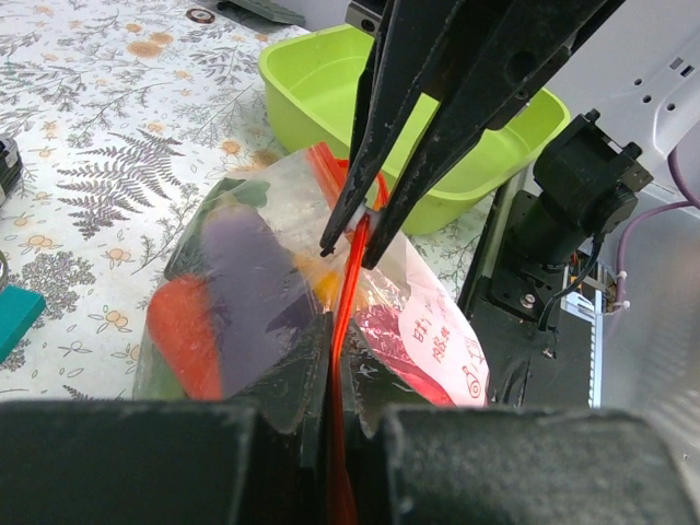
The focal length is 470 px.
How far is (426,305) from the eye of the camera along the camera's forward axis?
18.6 centimetres

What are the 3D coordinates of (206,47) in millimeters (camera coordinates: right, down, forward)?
(-193, -288, 626)

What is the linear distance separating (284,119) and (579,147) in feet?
0.898

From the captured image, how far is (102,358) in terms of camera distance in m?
0.317

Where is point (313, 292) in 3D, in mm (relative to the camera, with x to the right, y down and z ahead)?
(-12, 10, 159)

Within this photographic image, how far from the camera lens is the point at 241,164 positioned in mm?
490

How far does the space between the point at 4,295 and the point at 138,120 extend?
0.812 ft

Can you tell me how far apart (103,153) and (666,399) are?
1.886 ft

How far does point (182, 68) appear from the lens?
1.900 feet

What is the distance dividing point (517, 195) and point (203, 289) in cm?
47.4

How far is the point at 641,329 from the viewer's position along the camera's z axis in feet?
1.585

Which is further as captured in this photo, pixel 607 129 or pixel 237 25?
pixel 237 25

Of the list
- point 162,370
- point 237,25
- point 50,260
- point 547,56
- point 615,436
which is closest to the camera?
point 615,436

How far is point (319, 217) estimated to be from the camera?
18.9 cm

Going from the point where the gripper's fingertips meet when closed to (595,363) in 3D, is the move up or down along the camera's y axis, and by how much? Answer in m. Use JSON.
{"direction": "down", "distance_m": 0.073}

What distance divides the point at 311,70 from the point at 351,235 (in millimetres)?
459

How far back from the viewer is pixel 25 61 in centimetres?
50.5

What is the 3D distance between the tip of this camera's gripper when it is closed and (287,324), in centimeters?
1.6

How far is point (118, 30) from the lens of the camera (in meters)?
0.597

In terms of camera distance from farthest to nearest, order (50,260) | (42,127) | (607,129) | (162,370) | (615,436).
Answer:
(42,127) → (607,129) → (50,260) → (162,370) → (615,436)

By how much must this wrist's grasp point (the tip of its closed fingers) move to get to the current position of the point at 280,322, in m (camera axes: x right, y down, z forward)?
(-0.018, -0.001, 0.007)

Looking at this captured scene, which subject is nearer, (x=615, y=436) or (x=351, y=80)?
(x=615, y=436)

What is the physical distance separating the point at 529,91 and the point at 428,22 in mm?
60

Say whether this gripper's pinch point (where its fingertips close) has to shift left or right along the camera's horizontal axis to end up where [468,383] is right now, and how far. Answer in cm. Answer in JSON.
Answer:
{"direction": "right", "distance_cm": 4.9}

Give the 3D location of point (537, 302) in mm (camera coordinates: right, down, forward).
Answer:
(182, 39, 459)

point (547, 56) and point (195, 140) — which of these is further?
point (195, 140)

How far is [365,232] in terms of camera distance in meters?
0.162
